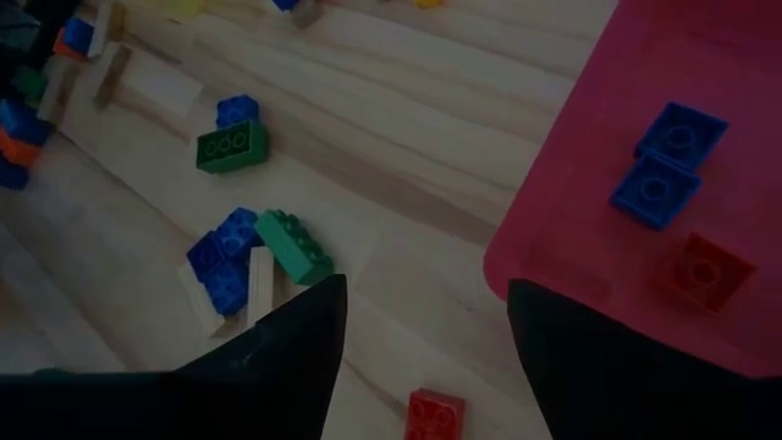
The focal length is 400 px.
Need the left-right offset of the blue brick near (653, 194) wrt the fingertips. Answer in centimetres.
right by 13.7
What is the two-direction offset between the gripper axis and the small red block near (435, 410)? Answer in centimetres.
right by 1.5 / down by 14.2
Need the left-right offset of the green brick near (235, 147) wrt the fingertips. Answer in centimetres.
left by 15.2
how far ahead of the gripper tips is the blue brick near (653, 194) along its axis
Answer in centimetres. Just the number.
12.1
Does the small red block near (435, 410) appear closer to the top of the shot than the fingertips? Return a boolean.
false
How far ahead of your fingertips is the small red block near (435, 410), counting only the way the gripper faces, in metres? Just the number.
0.095
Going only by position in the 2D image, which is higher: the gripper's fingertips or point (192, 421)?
the gripper's fingertips
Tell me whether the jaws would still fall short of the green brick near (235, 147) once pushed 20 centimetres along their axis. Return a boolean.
true
